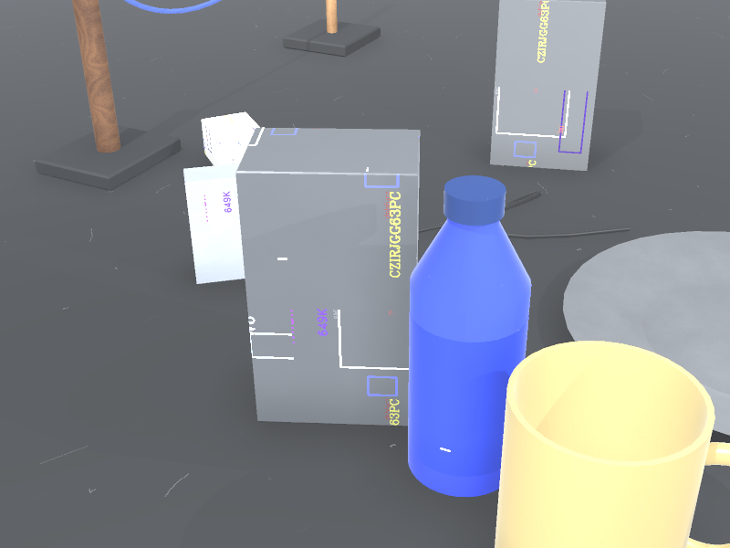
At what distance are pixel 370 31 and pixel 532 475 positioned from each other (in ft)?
3.072

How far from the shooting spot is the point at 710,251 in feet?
2.410

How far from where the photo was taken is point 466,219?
455 mm

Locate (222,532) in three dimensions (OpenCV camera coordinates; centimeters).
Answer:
(-7.6, 13.7, 50.3)

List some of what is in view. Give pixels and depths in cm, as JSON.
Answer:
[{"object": "box", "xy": [329, 271], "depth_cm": 52.4}]

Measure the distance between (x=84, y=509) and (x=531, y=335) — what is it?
0.315 metres

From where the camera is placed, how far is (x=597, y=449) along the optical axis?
498 millimetres

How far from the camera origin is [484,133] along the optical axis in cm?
98.0

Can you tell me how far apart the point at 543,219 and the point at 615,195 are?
0.085m

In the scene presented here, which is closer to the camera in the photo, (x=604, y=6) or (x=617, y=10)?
(x=604, y=6)

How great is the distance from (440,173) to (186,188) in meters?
0.293

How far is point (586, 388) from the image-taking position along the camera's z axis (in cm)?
48.0

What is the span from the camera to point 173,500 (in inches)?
20.60

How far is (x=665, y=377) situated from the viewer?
0.456m

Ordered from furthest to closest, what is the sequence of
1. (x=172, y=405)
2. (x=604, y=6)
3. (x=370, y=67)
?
(x=370, y=67) > (x=604, y=6) > (x=172, y=405)

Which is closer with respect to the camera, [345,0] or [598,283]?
[598,283]

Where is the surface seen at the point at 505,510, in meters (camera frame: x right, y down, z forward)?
(0.067, 0.112, 0.450)

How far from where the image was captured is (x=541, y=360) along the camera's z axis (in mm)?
461
